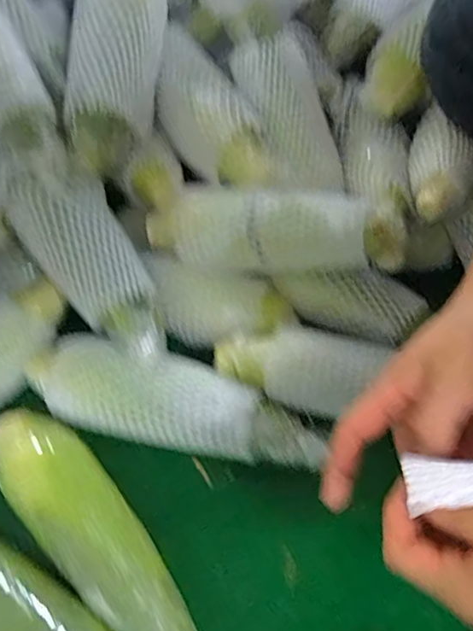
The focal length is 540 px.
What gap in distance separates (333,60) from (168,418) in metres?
0.385

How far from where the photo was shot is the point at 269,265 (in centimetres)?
49.4

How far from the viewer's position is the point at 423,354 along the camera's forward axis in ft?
0.933

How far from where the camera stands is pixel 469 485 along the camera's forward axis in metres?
0.235

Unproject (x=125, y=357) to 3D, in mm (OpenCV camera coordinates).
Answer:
(-89, 37, 460)

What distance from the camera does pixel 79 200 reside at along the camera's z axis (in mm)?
481

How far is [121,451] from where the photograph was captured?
470 millimetres

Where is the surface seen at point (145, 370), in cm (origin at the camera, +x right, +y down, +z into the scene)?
(-7.2, 4.7, 45.6)

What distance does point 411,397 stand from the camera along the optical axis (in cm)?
28.2

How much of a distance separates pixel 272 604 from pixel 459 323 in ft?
0.911

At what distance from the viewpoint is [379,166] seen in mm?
512

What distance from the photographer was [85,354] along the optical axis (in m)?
0.470

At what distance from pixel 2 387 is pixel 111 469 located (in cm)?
12.4

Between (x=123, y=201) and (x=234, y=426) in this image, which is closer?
(x=234, y=426)

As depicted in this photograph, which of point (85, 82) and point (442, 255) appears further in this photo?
point (442, 255)

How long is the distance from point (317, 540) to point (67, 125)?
1.335ft

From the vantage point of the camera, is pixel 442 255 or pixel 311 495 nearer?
pixel 311 495

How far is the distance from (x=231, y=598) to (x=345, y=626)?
9.2 cm

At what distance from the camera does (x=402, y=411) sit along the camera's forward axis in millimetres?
284

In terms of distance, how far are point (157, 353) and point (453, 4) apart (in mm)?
379

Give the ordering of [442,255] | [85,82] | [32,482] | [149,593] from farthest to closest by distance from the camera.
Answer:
[442,255] > [85,82] > [32,482] > [149,593]

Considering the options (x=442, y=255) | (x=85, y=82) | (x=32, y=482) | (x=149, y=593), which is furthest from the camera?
(x=442, y=255)

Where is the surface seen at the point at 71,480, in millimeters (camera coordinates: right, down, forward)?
(-128, 132, 435)
